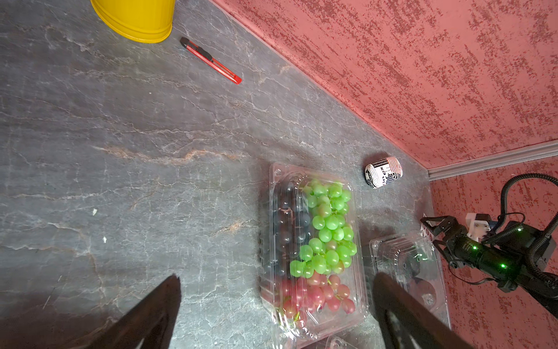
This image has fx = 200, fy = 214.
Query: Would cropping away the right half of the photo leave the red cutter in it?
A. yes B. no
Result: A
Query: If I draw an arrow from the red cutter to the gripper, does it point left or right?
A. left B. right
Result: B
